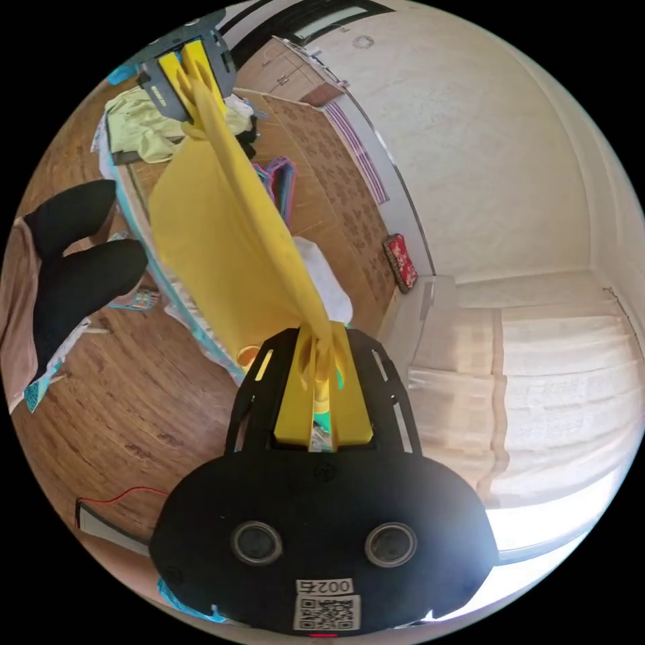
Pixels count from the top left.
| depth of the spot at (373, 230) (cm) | 178 |
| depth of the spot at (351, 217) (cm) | 150 |
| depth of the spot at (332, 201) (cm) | 131 |
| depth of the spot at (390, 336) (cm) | 171 |
